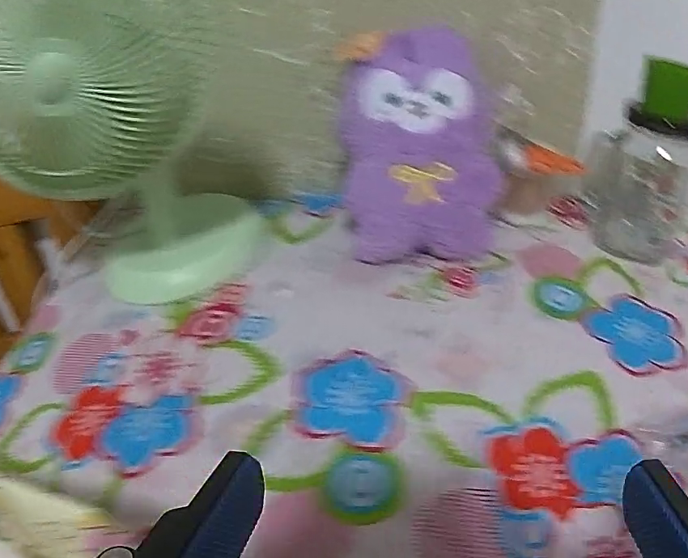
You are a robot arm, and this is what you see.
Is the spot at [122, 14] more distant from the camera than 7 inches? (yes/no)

yes

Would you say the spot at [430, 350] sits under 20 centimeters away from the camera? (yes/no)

no

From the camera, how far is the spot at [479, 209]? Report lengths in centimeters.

It's about 40.6 centimeters away.

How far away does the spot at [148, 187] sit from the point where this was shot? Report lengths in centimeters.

42.1 centimeters, roughly.

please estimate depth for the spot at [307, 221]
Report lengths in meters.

0.503 meters.

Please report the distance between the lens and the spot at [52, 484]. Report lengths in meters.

I'd say 0.267 meters.

